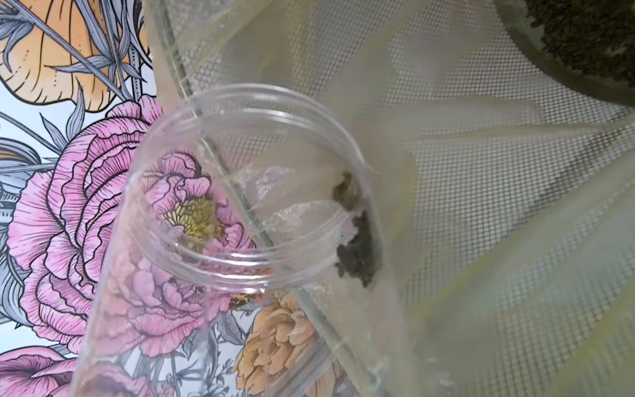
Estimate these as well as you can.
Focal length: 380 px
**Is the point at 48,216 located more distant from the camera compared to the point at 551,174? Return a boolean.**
True

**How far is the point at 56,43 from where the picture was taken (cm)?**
27.1

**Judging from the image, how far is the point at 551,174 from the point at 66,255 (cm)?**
41.4

